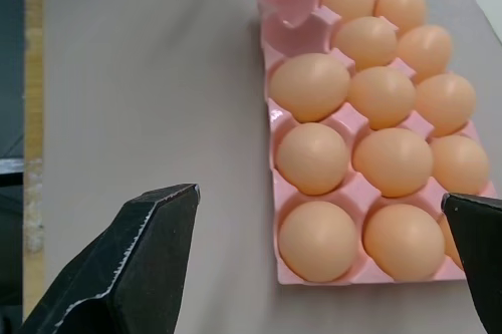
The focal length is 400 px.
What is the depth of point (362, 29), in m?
0.257
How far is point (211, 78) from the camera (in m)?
0.264
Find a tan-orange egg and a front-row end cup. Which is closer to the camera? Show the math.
Tan-orange egg: at (319, 240), depth ≈ 18.2 cm
Front-row end cup: at (289, 5), depth ≈ 30.0 cm
Compare the depths: 18.2 < 30.0
Answer: tan-orange egg
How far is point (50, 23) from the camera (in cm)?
25.2
